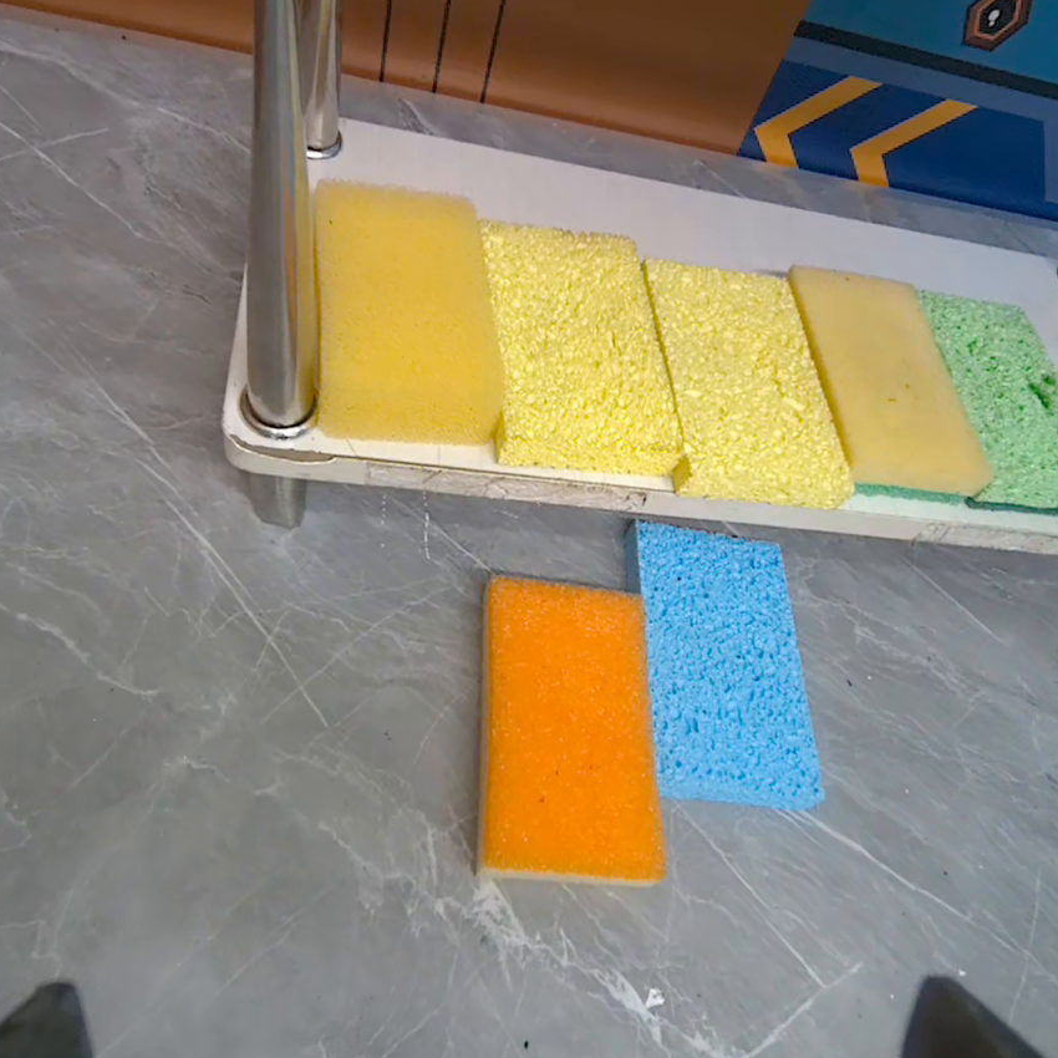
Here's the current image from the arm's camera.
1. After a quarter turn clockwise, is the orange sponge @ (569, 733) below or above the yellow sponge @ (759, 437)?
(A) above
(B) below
A
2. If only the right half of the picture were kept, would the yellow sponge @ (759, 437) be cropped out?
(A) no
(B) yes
A
